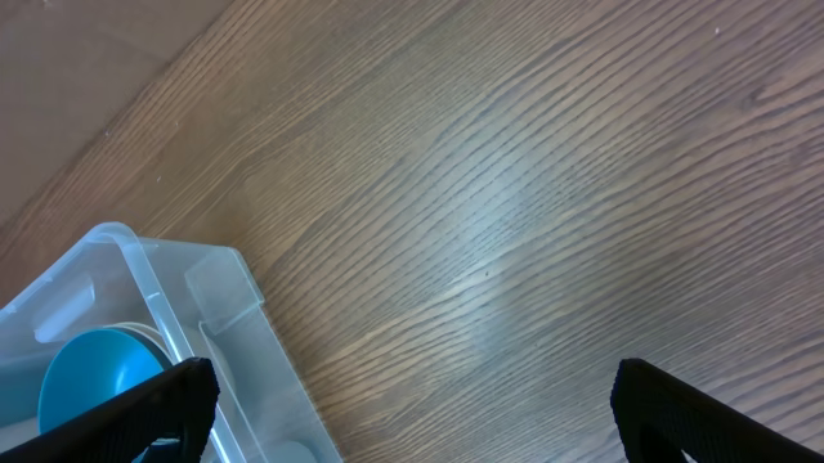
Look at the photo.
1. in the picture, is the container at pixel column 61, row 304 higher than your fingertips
Yes
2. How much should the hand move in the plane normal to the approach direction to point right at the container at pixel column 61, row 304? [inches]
Left by 12.3 in / down by 5.6 in
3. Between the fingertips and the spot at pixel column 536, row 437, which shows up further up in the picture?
The fingertips
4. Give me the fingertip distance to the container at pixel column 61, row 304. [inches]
Around 16.3 in
